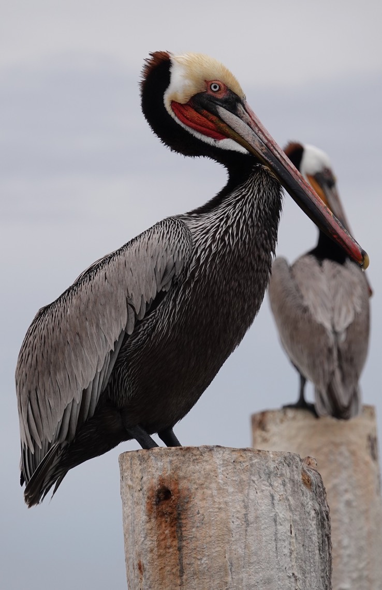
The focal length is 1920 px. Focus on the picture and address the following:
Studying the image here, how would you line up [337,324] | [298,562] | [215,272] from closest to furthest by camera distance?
[298,562], [215,272], [337,324]

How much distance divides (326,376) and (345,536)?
6.20 feet

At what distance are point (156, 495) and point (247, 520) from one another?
39 cm

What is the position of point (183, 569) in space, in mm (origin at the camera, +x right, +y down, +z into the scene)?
(-28, 1012, 7082)

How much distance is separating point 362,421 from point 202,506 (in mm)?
11758

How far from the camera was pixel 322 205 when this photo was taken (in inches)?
360

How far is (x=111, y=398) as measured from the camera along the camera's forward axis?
8.99 meters

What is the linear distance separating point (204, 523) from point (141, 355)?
1.78 meters

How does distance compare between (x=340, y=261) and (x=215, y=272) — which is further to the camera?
(x=340, y=261)

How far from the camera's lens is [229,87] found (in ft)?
31.8

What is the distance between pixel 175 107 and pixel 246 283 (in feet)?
4.39

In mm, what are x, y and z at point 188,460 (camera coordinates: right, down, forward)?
(-9, 620, 7180)

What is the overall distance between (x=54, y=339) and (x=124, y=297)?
74cm

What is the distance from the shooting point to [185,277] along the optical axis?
8805 mm

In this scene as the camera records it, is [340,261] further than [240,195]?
Yes

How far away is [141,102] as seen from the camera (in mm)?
10000

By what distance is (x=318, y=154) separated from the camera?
2380 centimetres

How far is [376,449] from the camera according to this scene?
61.5ft

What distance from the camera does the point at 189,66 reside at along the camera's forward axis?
31.7ft

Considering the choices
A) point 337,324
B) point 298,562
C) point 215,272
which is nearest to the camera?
point 298,562

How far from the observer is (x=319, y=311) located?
1973 centimetres

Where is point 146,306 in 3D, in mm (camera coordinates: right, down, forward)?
(-206, 51, 8859)

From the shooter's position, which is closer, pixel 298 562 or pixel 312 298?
pixel 298 562
